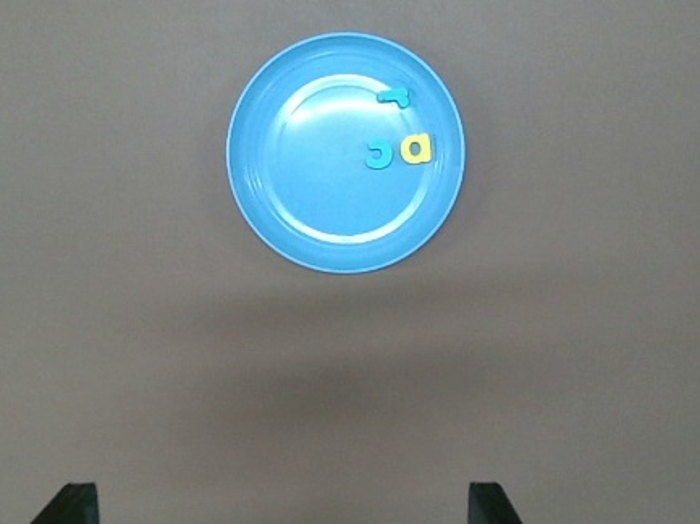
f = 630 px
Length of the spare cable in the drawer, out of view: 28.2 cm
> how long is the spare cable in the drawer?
The spare cable is 28.2 cm long.
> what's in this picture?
A blue plate with a few small letter-shaped pieces on it, sitting on a plain grey-brown surface.
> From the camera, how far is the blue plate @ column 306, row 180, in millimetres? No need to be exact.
542
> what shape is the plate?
The plate is round.
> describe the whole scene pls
A round blue plate sits on a plain grey-brown surface, with two teal pieces and one yellow piece on it, shaped like letters. Dark gripper tips poke in at the bottom left and bottom right. Soft shadows fall across the surface below the plate, and the rest of it is empty.
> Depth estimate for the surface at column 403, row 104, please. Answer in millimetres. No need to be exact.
527
